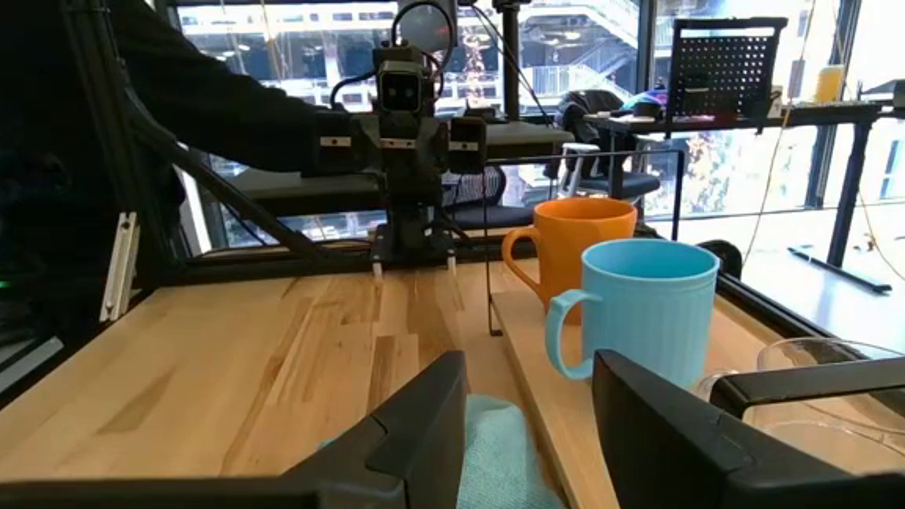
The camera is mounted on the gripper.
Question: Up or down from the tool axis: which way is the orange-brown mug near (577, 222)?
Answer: In gripper coordinates, the vertical direction toward the orange-brown mug near (577, 222) is down.

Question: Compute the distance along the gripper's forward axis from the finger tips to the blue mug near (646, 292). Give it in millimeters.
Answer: The blue mug near (646, 292): 179 millimeters.

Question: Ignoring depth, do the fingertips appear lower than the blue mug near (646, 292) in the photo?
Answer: Yes.

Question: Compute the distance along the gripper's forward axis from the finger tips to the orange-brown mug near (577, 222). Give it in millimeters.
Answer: The orange-brown mug near (577, 222): 323 millimeters.

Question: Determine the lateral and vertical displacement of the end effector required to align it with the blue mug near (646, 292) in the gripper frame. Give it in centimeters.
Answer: The in-plane displacement from the gripper axis to the blue mug near (646, 292) amounts to 8.1 centimeters to the right and 5.4 centimeters down.

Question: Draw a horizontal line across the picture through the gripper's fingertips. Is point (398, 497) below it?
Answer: Yes.

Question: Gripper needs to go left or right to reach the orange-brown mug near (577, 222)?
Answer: I'm going with right.

